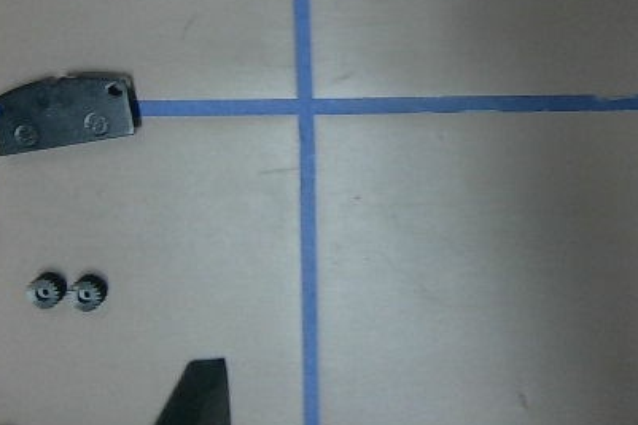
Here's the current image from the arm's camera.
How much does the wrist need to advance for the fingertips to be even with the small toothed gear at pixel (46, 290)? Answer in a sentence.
The approach depth from the fingertips to the small toothed gear at pixel (46, 290) is about 30.5 centimetres.
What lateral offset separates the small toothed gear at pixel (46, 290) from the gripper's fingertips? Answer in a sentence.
The left/right gap between the gripper fingers and the small toothed gear at pixel (46, 290) measures 23.8 centimetres left.
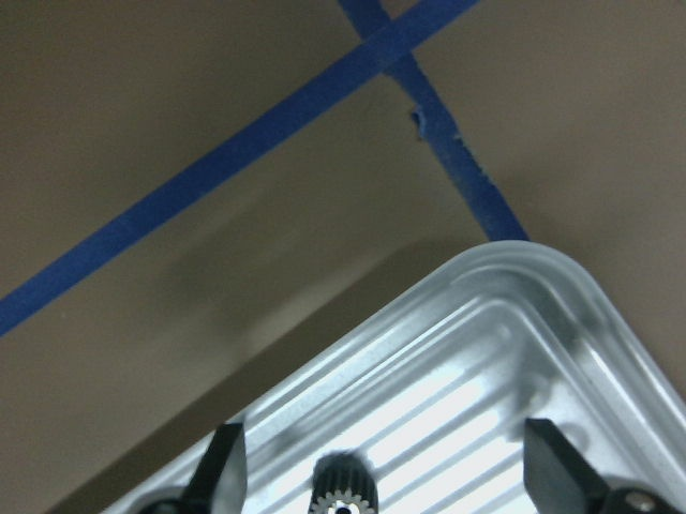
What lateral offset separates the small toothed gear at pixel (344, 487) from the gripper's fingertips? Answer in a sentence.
The left/right gap between the gripper fingers and the small toothed gear at pixel (344, 487) measures 1.2 centimetres left.
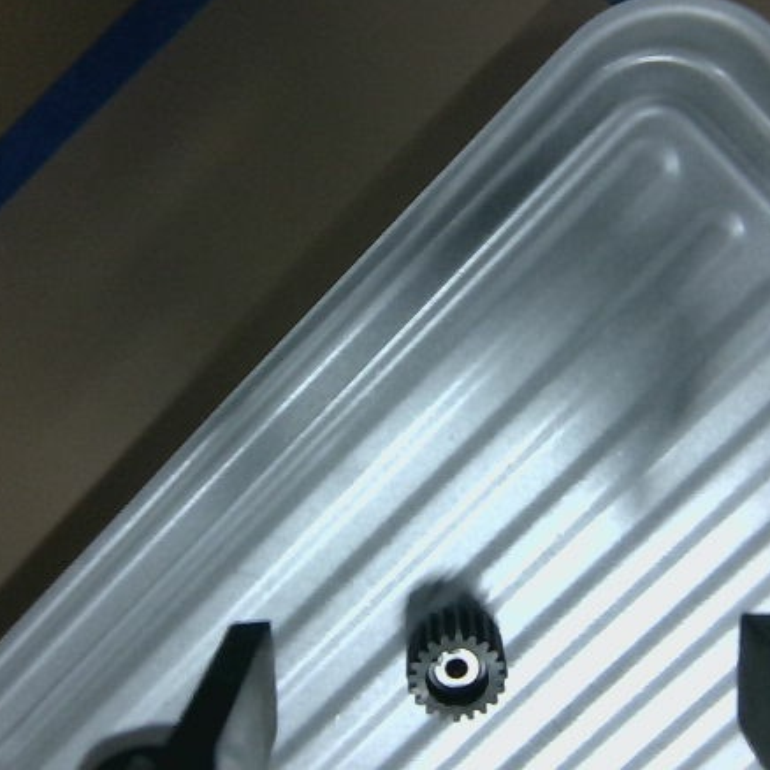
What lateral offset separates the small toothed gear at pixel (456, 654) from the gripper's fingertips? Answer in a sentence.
The left/right gap between the gripper fingers and the small toothed gear at pixel (456, 654) measures 0.9 centimetres left.
